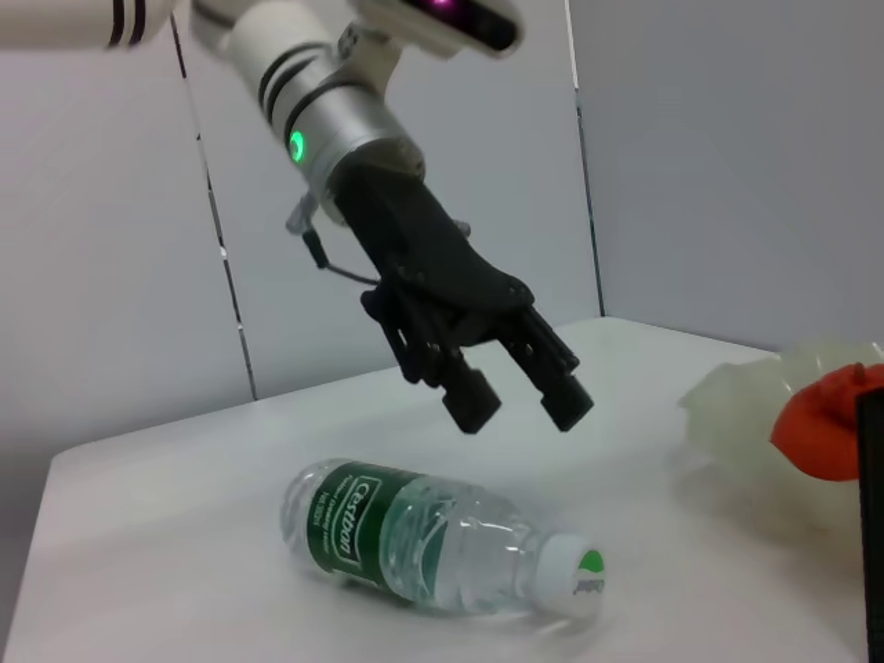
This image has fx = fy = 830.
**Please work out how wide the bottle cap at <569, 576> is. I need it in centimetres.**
3.1 centimetres

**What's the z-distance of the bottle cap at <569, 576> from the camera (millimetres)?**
347 millimetres

